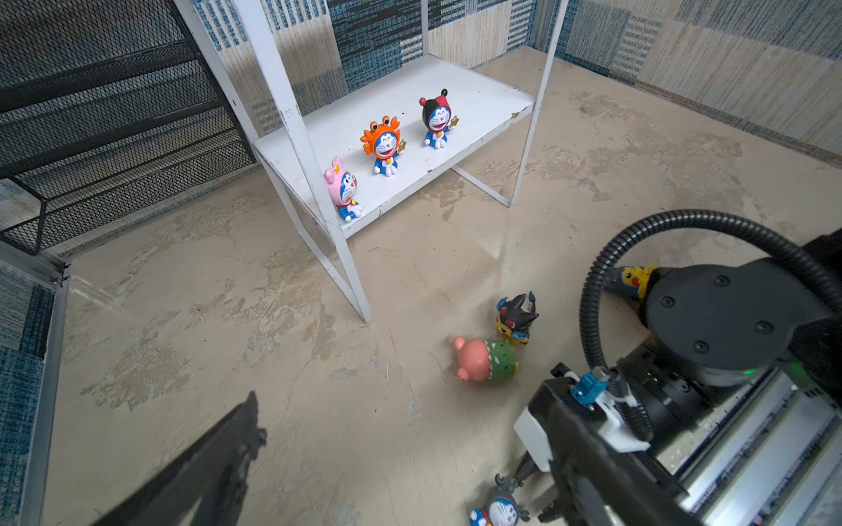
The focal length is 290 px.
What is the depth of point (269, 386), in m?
0.358
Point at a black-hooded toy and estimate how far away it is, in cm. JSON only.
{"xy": [437, 114], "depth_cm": 29.0}
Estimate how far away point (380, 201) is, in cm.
28.0
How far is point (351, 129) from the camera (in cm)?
35.7
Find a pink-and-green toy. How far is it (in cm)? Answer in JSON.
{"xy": [487, 357], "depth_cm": 31.1}
